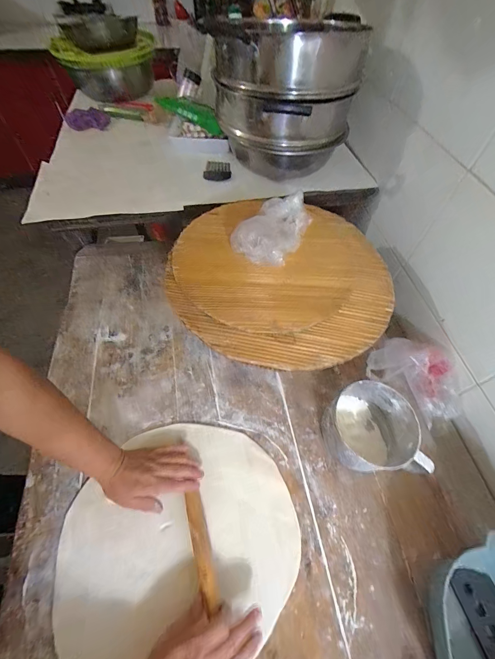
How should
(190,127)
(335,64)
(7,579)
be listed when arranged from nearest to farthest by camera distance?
(7,579), (335,64), (190,127)

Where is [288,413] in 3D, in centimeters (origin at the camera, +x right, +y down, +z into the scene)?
(8.2, 16.8, 56.6)

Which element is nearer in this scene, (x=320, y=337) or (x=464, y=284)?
(x=320, y=337)

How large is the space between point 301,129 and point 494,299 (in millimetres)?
553

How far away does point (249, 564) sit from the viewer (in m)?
0.431

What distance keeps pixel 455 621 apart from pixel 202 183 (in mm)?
1017

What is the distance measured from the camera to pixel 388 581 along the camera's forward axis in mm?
438

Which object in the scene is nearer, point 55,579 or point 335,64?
point 55,579

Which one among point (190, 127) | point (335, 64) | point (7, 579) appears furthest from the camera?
point (190, 127)

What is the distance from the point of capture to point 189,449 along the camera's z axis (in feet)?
1.641

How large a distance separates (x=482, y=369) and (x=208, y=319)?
535 millimetres

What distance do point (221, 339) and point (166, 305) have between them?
279 mm

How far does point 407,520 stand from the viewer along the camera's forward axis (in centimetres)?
47.7

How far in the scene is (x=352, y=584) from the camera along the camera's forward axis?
0.434 metres

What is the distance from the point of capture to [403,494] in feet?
1.609

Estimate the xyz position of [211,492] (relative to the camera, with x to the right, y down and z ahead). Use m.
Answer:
(-0.063, 0.288, 0.497)

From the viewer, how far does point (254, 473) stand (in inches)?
19.94

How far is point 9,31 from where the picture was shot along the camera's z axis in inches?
43.41

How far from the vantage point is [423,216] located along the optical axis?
2.225ft

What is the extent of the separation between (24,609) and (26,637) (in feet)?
0.101

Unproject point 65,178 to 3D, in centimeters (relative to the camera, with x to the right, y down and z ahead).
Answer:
(-49.5, -41.2, 76.8)

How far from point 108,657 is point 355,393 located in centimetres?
54.6

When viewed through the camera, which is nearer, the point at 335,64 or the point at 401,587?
the point at 401,587
